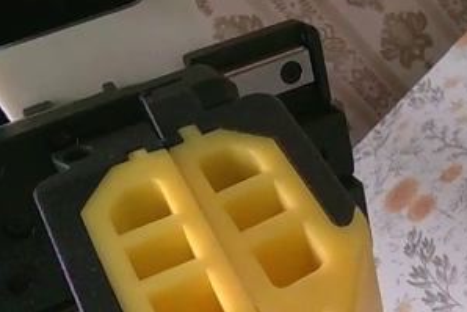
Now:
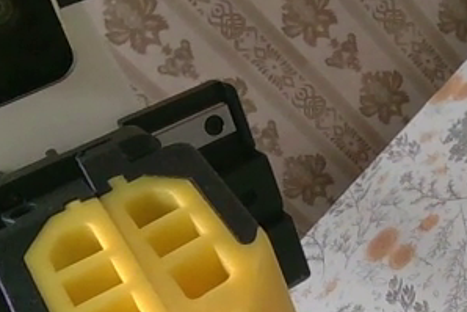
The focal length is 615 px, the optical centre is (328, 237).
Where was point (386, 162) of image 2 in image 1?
[407, 108]
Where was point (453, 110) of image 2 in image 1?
out of view
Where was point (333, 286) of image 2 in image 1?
hidden
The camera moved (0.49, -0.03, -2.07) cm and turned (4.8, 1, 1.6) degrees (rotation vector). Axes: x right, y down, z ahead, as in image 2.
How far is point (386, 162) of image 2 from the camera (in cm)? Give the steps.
In image 1: (407, 108)
Lens distortion: small
With the camera's turn undone = (407, 108) rotated by (-4.8, -1, -1.6) degrees = (392, 159)
Shift in x = 392 - 386 = 6 px, too small to triangulate
Depth by eye ≈ 68.9 cm
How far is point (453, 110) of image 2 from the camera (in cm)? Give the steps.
In image 1: out of view, so can't triangulate
Depth by eye ≈ 65.2 cm
